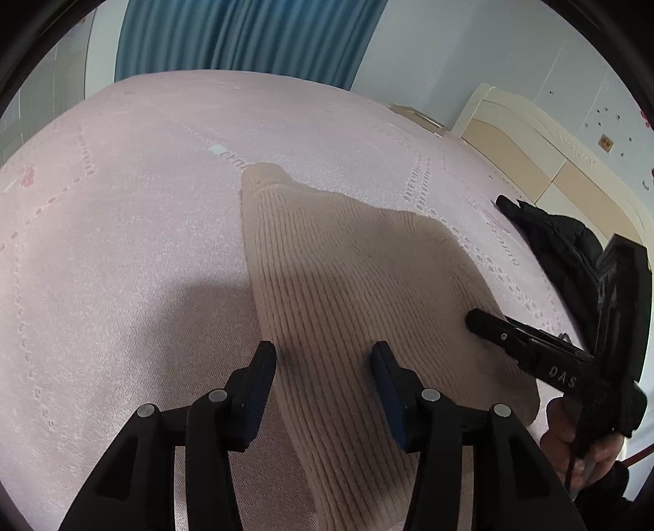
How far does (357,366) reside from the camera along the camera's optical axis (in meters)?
0.13

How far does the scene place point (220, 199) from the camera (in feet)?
0.74

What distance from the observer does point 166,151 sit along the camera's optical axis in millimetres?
258

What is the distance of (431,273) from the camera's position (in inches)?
8.51

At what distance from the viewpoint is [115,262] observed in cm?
14.8

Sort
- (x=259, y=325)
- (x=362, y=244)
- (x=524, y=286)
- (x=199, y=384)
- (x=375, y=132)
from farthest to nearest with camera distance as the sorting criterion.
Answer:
(x=375, y=132) → (x=524, y=286) → (x=362, y=244) → (x=259, y=325) → (x=199, y=384)

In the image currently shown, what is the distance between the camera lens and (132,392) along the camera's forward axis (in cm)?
10.2

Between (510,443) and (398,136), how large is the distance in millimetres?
798

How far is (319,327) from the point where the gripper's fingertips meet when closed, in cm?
1.9

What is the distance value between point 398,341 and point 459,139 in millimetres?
1747

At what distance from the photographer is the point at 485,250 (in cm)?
35.5

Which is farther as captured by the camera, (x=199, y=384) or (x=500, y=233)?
(x=500, y=233)

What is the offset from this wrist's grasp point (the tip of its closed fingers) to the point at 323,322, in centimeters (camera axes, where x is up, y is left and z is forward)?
(1.1, 0.0, 1.9)

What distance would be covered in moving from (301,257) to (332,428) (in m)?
0.12

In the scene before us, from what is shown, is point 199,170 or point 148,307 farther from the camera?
point 199,170

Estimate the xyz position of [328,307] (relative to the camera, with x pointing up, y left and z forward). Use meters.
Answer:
(-0.015, -0.003, 0.156)

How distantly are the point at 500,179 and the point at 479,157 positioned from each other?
26.6 cm

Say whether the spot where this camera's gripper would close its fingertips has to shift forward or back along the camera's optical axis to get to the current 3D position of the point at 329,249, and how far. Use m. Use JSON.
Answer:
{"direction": "forward", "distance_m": 0.061}

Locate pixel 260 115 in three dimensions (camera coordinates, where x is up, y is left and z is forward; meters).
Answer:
(0.344, 0.127, 0.423)

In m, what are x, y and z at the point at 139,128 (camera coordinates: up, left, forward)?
(0.269, 0.318, 0.286)

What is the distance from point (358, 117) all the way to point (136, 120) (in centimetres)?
61.6

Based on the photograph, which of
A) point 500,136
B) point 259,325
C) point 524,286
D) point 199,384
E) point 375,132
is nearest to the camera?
point 199,384

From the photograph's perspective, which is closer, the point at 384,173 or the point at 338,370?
the point at 338,370

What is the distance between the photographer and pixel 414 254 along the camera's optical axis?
227 millimetres

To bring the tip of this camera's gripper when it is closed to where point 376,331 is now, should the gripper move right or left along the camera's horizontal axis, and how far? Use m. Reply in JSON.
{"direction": "right", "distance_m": 0.034}

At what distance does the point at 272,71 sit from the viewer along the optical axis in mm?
1274

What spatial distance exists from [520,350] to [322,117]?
2.046ft
